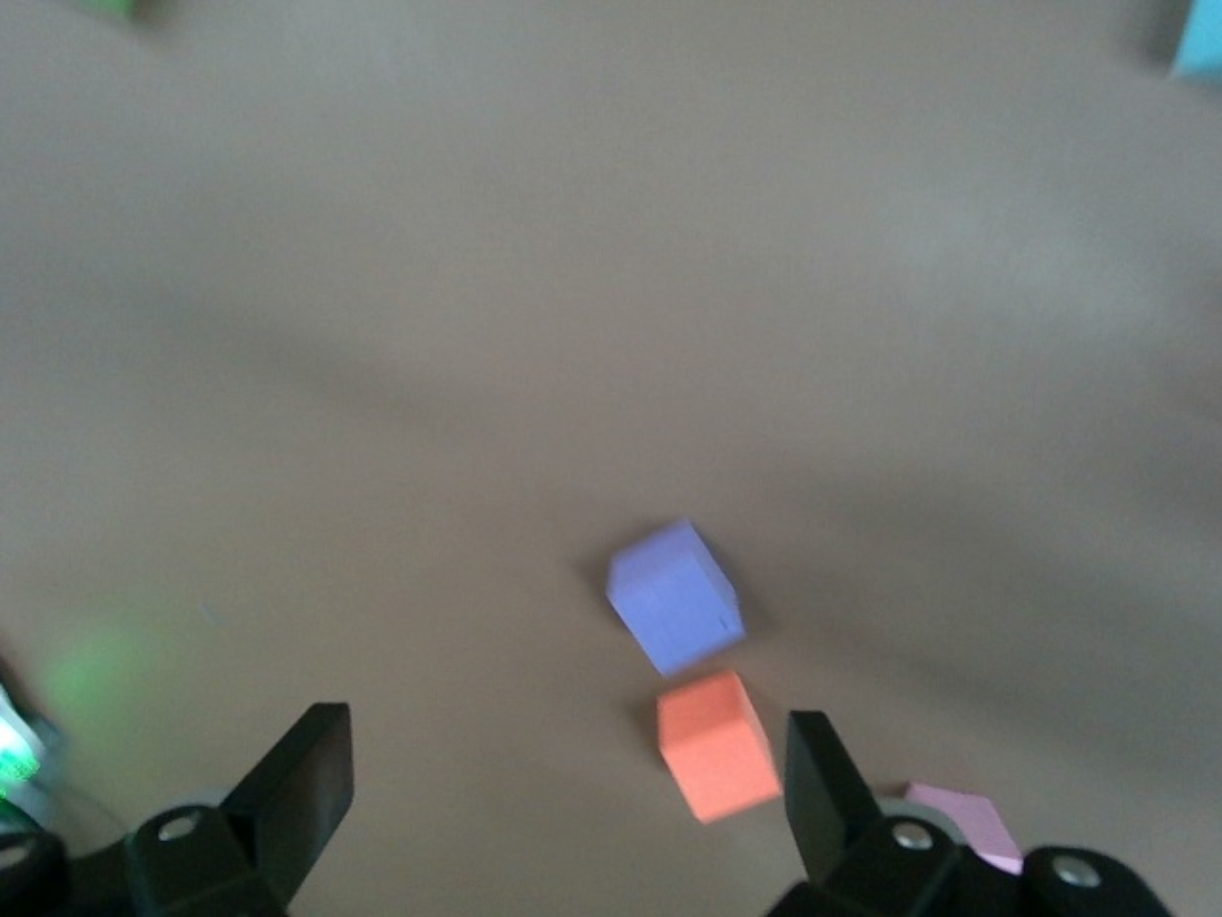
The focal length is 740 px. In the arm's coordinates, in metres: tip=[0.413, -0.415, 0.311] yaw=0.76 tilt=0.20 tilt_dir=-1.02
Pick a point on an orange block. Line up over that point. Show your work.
Orange block: pixel (711, 734)
Spot straight below the gripper: (621, 422)
Error right in the picture ~ 0.056 m
Error up in the picture ~ -0.185 m
Picture right, in the arm's axes = (cos(yaw), sin(yaw)) = (cos(0.76), sin(0.76)) = (0.725, 0.689)
Picture up, in the arm's axes = (-sin(yaw), cos(yaw)) = (-0.689, 0.725)
Move = error right * picture right + error up * picture up = 0.056 * (0.725, 0.689) + (-0.185) * (-0.689, 0.725) = (0.168, -0.096) m
Goal = tip + move = (0.413, -0.415) + (0.168, -0.096) = (0.581, -0.511) m
Length of the move = sqrt(0.168**2 + (-0.096)**2) = 0.193 m
Already lined up (within 0.02 m)? 0.193 >= 0.02, so no
